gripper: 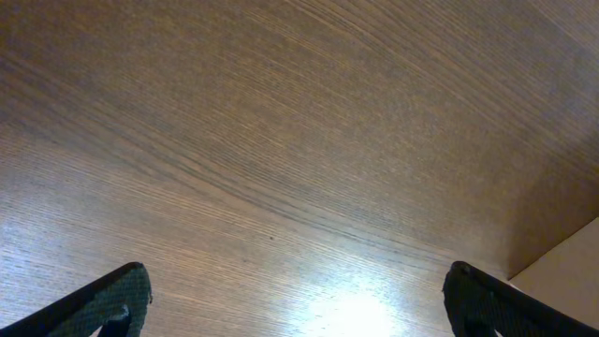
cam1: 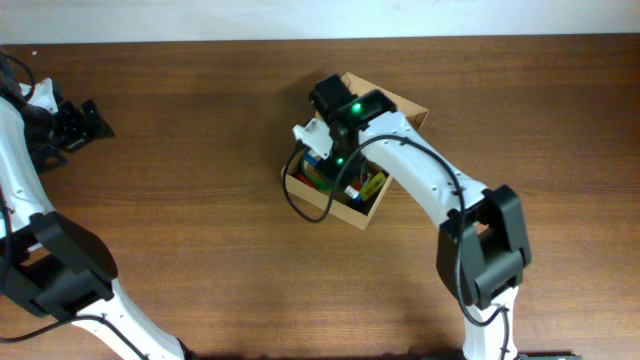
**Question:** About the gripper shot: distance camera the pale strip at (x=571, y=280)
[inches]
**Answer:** 12.6

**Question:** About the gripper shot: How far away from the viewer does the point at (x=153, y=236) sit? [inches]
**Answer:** 10.1

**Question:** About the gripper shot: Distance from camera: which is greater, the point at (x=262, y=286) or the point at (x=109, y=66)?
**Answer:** point at (x=262, y=286)

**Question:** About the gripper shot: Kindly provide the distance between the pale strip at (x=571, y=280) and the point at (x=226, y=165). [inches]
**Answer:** 14.8

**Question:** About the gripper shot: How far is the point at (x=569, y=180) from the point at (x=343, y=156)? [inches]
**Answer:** 10.8

